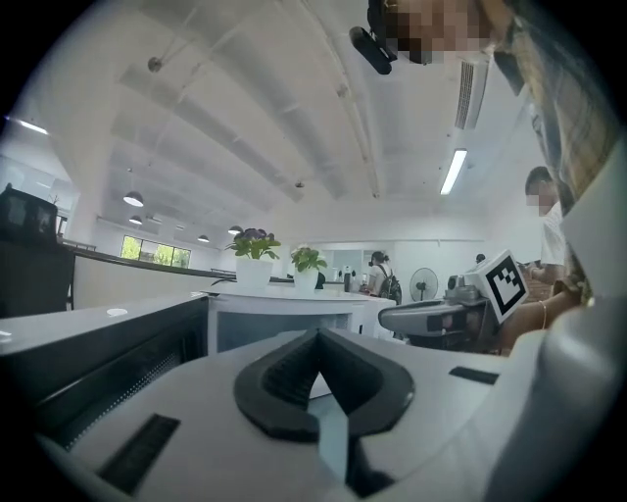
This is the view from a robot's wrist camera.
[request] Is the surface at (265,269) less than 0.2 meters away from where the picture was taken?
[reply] Nope.
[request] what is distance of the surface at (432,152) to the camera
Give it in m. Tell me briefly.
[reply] Maybe 2.052 meters.
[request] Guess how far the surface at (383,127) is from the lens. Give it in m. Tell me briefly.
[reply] 1.919 meters, roughly.
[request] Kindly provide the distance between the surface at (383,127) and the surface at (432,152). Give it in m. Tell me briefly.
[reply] Best guess: 1.105 meters.
